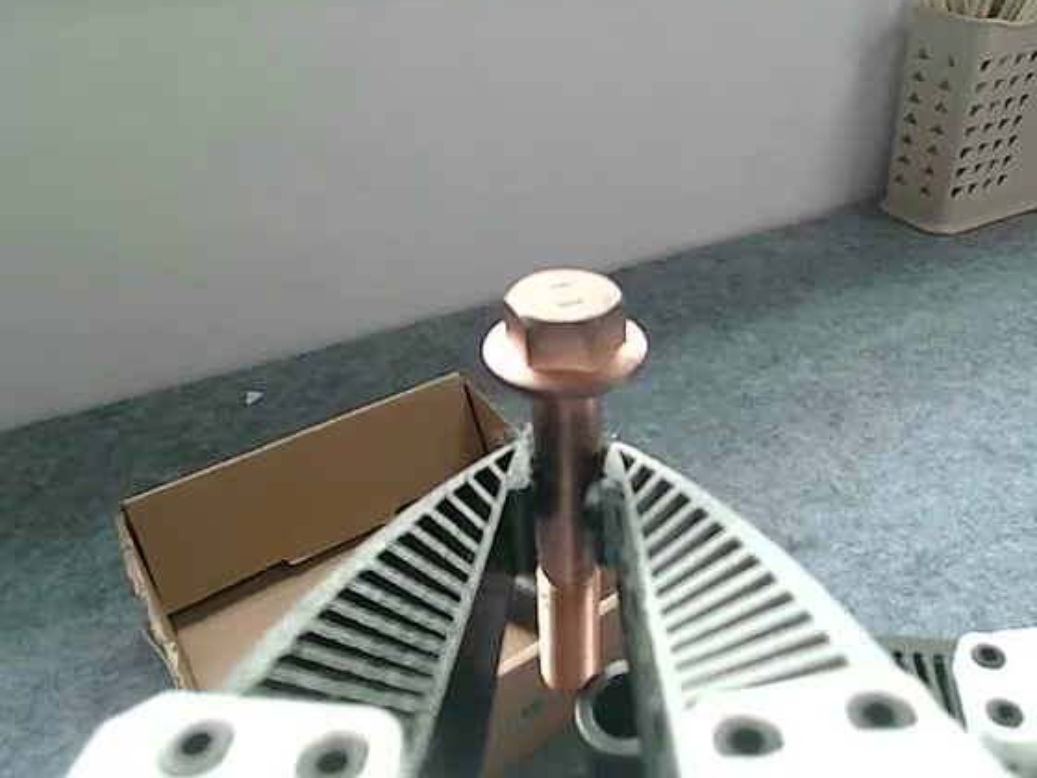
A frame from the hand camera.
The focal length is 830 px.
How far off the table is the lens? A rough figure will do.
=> 287mm
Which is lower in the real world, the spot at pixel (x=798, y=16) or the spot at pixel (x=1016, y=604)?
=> The spot at pixel (x=1016, y=604)
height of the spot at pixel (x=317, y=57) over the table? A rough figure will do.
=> 168mm
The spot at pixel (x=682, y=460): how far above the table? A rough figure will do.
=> 0mm
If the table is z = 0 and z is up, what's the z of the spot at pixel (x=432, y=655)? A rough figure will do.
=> 211mm
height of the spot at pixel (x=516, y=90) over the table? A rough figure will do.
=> 136mm
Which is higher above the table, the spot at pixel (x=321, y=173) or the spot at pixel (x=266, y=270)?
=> The spot at pixel (x=321, y=173)
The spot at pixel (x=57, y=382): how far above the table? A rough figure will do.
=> 19mm
